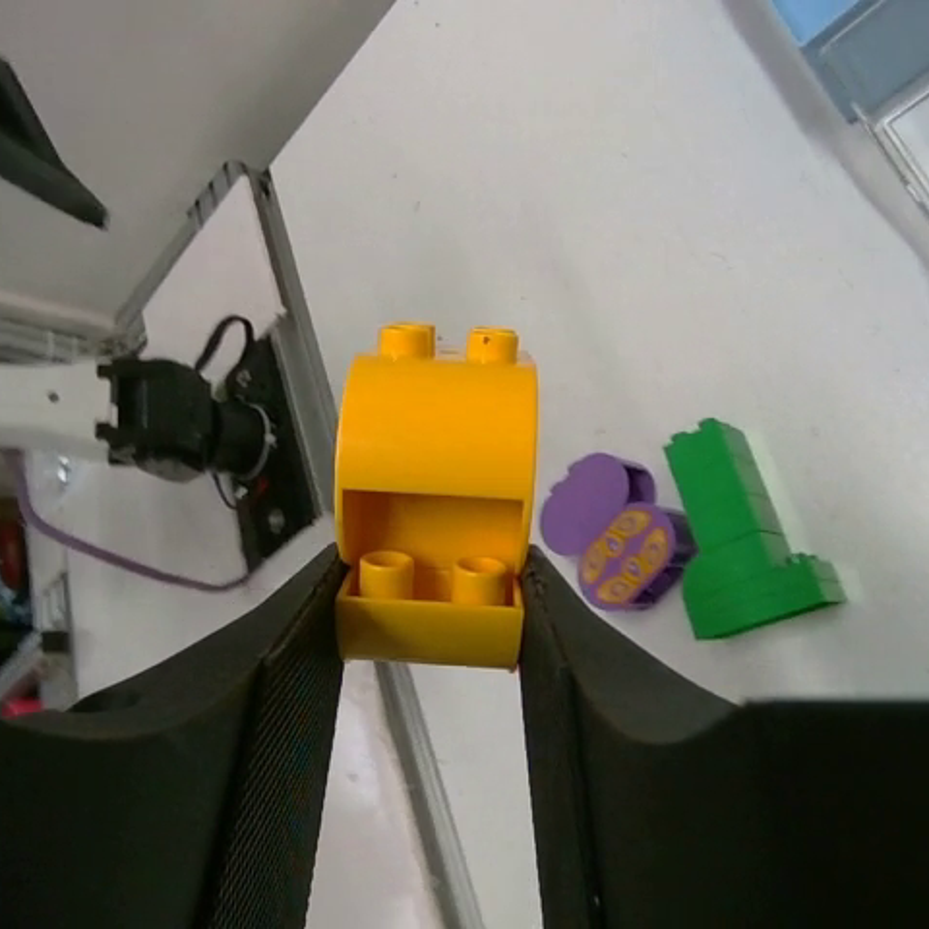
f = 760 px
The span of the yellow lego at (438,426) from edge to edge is 31 mm.
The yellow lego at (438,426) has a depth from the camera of 121 mm.
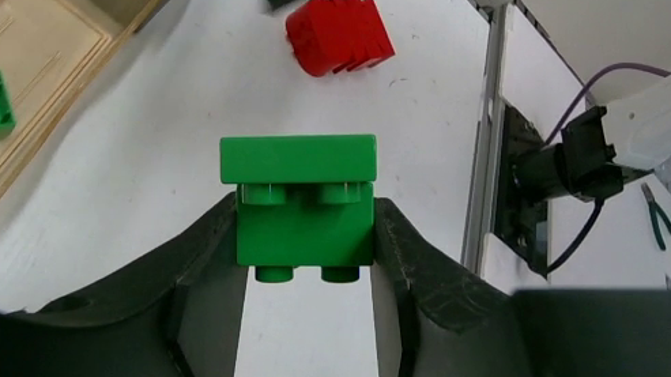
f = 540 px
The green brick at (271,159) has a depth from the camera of 109 mm.
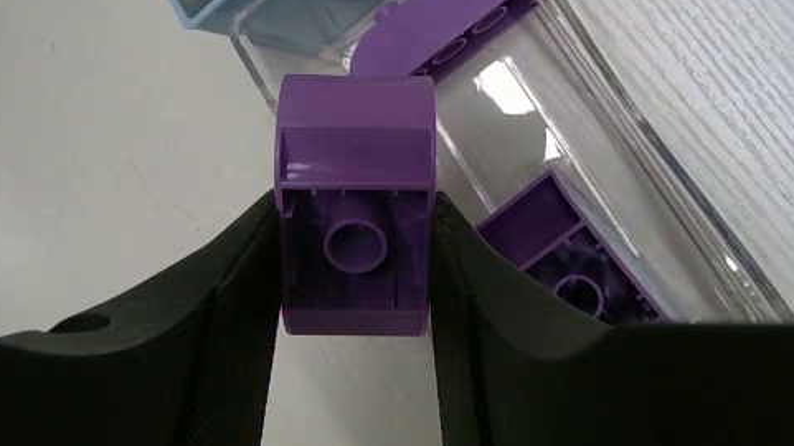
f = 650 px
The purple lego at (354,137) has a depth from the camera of 126 mm.
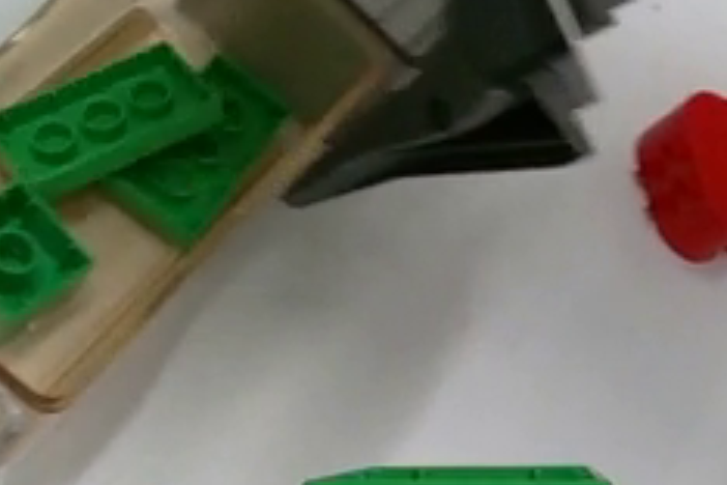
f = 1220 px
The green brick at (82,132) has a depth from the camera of 366 mm.
